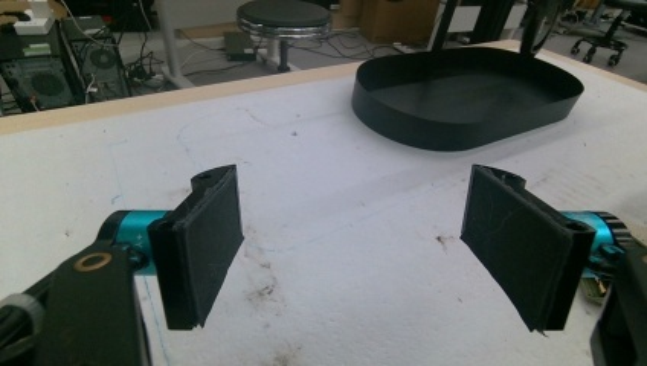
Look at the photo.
nearer of the spot at pixel (31, 54) and the spot at pixel (403, 102): the spot at pixel (403, 102)
deeper of the spot at pixel (183, 310) and the spot at pixel (449, 174): the spot at pixel (449, 174)
the spot at pixel (270, 200) or the spot at pixel (608, 246) farther away: the spot at pixel (270, 200)
depth at the spot at pixel (551, 165): 11.9 inches
range the spot at pixel (449, 174) to the spot at pixel (403, 102): 5.0 inches
distance between the spot at pixel (183, 310) and the spot at pixel (608, 246): 3.8 inches
